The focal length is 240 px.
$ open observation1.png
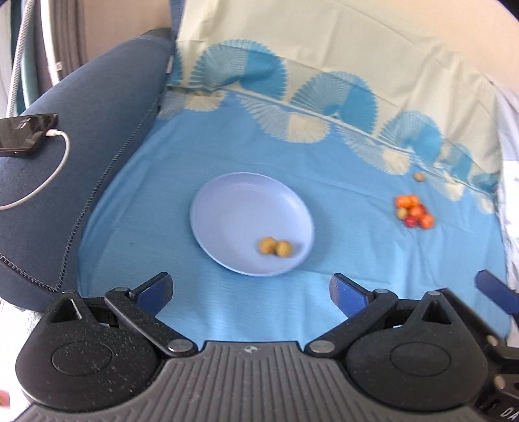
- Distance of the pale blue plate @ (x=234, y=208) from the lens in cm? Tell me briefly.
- Maybe 40.2 cm.
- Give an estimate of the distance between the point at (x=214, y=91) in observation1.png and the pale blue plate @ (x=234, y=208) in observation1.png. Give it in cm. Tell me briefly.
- Just about 36.9 cm.
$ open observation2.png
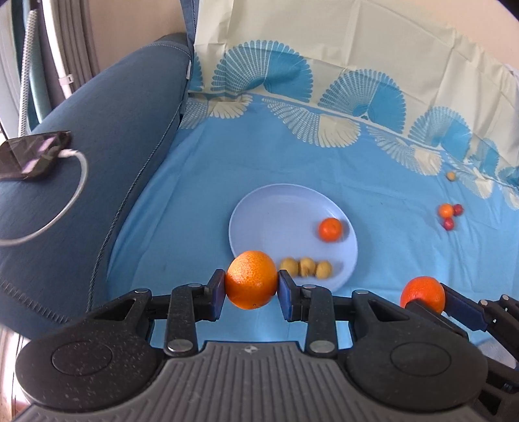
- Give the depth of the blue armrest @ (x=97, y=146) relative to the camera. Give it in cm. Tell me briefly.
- Around 25.9 cm.
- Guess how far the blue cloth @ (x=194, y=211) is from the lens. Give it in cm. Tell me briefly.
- It's 37.5 cm away.
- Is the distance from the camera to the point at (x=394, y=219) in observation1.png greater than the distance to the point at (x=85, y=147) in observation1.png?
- yes
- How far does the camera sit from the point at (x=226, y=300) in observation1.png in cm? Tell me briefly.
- Roughly 31.4 cm from the viewpoint.
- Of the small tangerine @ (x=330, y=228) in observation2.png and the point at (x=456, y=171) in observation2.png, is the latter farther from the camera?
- yes
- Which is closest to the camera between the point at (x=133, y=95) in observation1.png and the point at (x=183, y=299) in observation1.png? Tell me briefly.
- The point at (x=183, y=299) in observation1.png, by the look of it.
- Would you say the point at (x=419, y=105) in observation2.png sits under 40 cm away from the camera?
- no
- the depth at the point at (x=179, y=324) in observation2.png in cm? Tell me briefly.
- Its depth is about 7.0 cm.
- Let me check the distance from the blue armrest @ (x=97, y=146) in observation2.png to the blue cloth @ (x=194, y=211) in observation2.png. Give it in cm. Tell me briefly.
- That's roughly 18.2 cm.
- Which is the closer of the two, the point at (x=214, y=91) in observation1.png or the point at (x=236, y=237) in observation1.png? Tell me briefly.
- The point at (x=236, y=237) in observation1.png is nearer.
